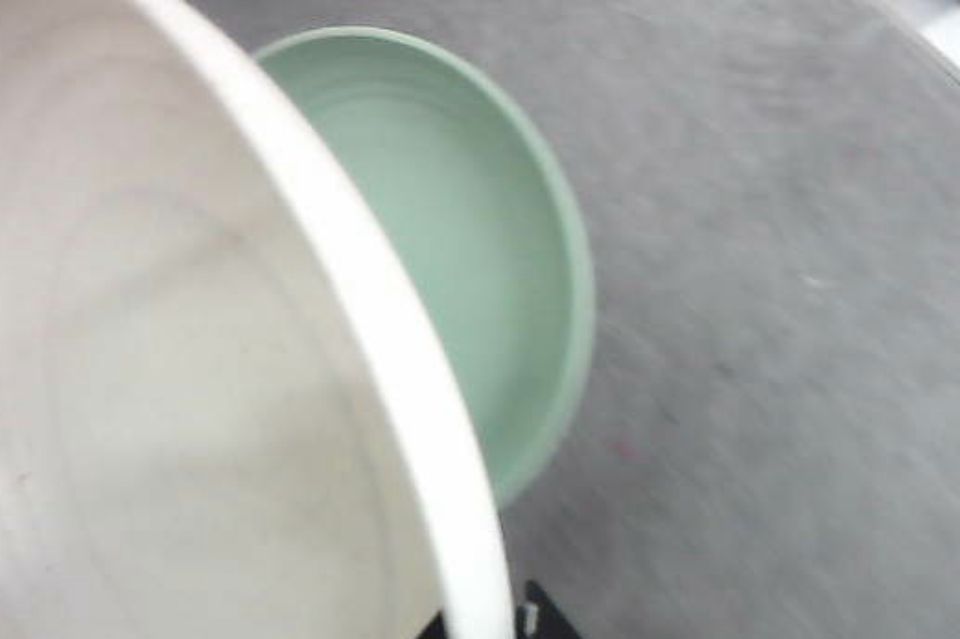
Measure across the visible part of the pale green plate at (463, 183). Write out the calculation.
Real size: about 15.8 cm
Edge pixels: (362, 29), (570, 412)
Size in pixels = sqrt((570 - 362)^2 + (412 - 29)^2) = 436 px
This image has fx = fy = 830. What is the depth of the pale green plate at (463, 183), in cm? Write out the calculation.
Depth = focal length * real size / size in pixels = 830 * 15.8 / 436 = 30.1 cm
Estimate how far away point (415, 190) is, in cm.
33.7
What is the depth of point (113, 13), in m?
0.12
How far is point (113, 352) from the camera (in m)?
0.17
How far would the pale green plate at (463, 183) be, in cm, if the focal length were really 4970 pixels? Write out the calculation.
Depth = focal length * real size / size in pixels = 4970 * 15.8 / 436 = 180.1 cm
